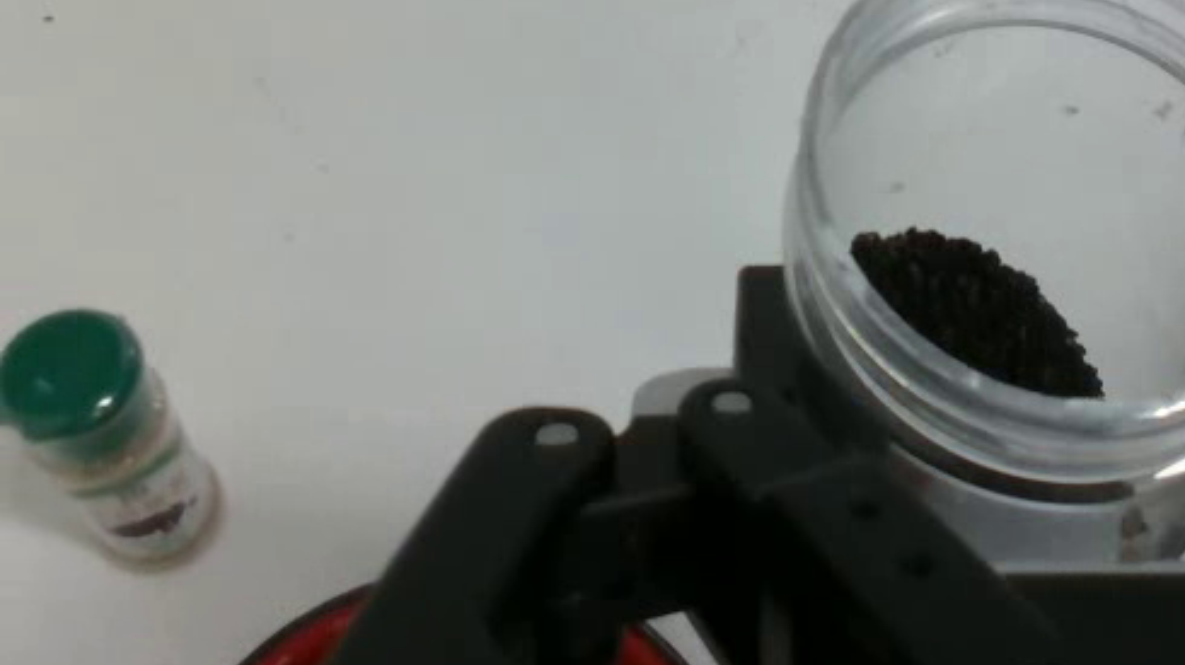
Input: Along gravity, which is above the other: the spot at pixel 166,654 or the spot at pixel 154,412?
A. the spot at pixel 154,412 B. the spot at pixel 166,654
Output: A
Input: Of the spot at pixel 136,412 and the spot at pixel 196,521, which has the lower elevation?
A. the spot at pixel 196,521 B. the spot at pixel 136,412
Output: A
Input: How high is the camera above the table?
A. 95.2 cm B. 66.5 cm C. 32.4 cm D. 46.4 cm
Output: D
